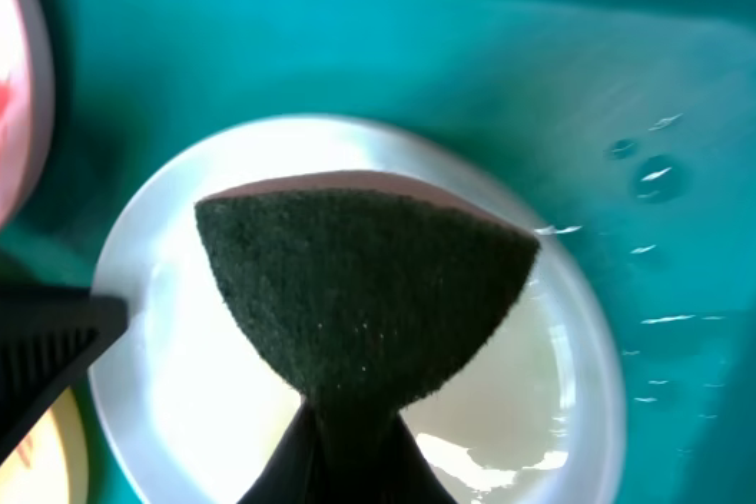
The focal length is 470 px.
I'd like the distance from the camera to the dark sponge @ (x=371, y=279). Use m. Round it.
The camera is 0.07 m from the dark sponge @ (x=371, y=279).

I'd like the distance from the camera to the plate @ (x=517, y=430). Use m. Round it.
The camera is 0.16 m from the plate @ (x=517, y=430).

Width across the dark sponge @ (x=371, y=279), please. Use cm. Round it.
5 cm wide.

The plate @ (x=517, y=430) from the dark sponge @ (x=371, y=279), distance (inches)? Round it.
5 in

